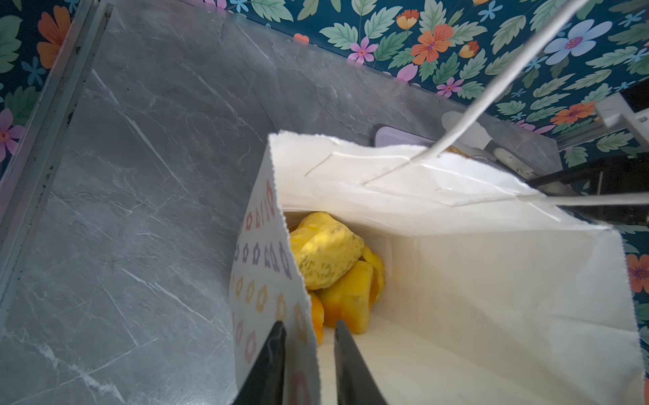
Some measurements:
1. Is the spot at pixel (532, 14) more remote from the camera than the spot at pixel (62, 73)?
Yes.
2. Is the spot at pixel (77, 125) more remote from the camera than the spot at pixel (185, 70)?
No.
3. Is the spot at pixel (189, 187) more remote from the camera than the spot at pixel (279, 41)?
No.
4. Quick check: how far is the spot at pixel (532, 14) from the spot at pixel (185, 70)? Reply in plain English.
~61.1 cm
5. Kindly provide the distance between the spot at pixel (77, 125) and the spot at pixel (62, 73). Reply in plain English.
It's about 11.5 cm.
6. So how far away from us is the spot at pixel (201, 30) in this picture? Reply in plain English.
Approximately 38.3 cm.
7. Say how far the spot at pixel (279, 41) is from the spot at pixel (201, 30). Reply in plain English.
Around 13.3 cm.
